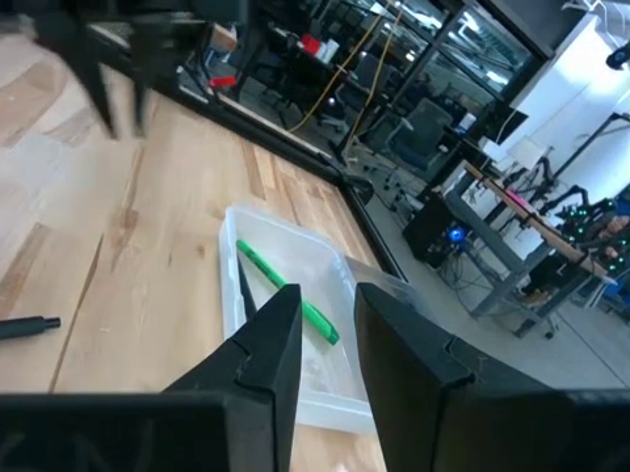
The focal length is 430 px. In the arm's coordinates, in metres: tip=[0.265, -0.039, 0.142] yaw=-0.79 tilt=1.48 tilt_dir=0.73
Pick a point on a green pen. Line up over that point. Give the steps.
Green pen: at (313, 314)
Going straight down, the gripper lands: below the picture
Offset right in the picture ≈ 0.087 m
Offset up in the picture ≈ 0.220 m
Picture right, in the arm's axes = (cos(yaw), sin(yaw)) = (cos(-0.79), sin(-0.79)) = (0.704, -0.710)
Picture up, in the arm's axes = (-sin(yaw), cos(yaw)) = (0.710, 0.704)
Move = offset right · picture right + offset up · picture up = 0.087 · (0.704, -0.710) + 0.220 · (0.710, 0.704) = (0.217, 0.093) m
Target = tip + move = (0.265, -0.039) + (0.217, 0.093) = (0.482, 0.054) m
Distance to move = √(0.217² + 0.093²) = 0.236 m
Lined up to begin with (within 0.02 m)? 0.236 ≥ 0.02, so no
